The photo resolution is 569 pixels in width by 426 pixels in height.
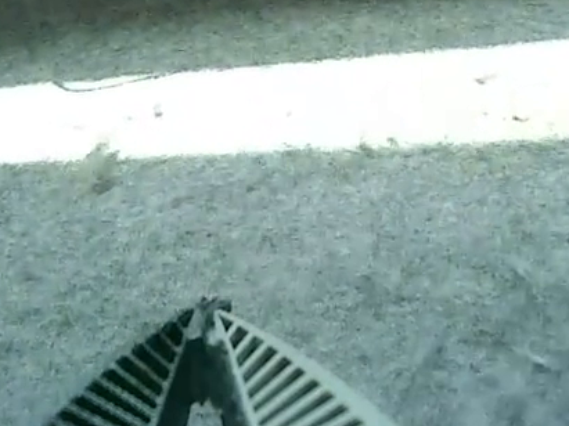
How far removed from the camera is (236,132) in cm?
29.5

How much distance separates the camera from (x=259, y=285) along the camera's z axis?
0.24 metres

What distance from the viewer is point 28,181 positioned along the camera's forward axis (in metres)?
0.28

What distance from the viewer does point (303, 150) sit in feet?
0.94

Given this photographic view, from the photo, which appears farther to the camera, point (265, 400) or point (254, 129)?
point (254, 129)

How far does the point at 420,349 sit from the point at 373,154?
0.316ft

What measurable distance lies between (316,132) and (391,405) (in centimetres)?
13.4

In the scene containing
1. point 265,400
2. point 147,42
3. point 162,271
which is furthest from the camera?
point 147,42

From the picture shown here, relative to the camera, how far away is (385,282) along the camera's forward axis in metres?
0.24

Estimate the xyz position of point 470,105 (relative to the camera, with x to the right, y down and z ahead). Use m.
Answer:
(0.087, -0.050, 0.300)

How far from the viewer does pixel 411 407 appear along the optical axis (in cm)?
20.6

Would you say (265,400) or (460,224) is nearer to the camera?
(265,400)

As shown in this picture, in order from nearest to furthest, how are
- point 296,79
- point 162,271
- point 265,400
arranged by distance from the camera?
point 265,400 → point 162,271 → point 296,79

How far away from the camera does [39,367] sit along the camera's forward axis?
0.22 meters

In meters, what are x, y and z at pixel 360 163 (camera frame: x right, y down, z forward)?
(0.033, -0.022, 0.278)

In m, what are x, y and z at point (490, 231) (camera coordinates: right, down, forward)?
(0.081, 0.007, 0.251)

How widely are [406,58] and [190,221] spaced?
14.6cm

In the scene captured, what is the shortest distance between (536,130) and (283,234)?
0.12 metres

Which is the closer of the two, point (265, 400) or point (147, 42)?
point (265, 400)

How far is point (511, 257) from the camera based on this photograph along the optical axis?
24.3 centimetres

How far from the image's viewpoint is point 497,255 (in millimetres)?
244

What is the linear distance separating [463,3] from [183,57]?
0.16 m

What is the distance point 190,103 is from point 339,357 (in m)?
0.15
